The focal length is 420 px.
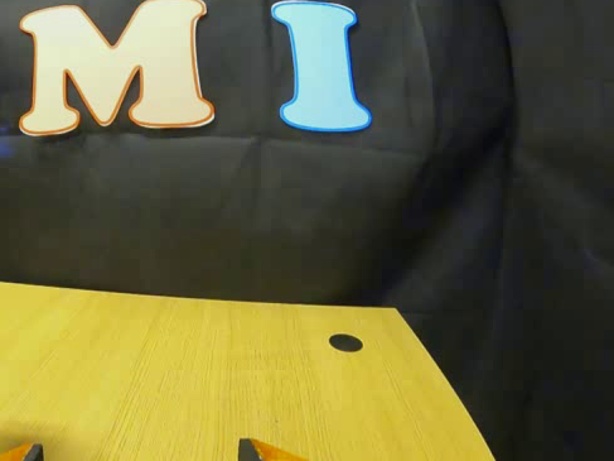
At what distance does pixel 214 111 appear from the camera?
2.081 feet

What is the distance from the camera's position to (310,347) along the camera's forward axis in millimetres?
561

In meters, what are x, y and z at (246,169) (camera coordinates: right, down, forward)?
(-0.092, -0.110, 0.660)

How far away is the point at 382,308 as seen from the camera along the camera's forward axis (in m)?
0.753

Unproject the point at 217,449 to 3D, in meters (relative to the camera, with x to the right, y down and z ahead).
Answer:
(-0.067, 0.223, 0.326)

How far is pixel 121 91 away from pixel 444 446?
2.343 feet

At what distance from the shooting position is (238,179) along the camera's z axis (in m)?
0.662

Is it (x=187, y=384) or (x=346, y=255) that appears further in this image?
(x=346, y=255)

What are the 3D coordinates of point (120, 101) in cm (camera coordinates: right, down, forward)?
(-27.9, -25.0, 60.4)

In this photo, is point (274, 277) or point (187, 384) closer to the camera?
point (187, 384)

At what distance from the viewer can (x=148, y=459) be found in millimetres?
291

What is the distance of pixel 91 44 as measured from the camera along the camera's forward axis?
1.901 ft

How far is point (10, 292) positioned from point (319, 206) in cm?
56.5

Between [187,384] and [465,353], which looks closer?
[187,384]

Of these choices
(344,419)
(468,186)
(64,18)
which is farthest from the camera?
(468,186)

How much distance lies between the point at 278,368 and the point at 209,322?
153 millimetres

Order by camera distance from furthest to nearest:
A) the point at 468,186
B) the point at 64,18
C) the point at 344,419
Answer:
1. the point at 468,186
2. the point at 64,18
3. the point at 344,419

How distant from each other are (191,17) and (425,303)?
698 mm

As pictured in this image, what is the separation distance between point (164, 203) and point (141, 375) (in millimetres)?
336

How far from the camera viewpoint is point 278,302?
2.360 ft

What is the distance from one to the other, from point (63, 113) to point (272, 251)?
1.452 feet

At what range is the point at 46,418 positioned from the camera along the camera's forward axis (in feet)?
0.996

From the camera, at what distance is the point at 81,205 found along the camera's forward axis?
0.625 meters
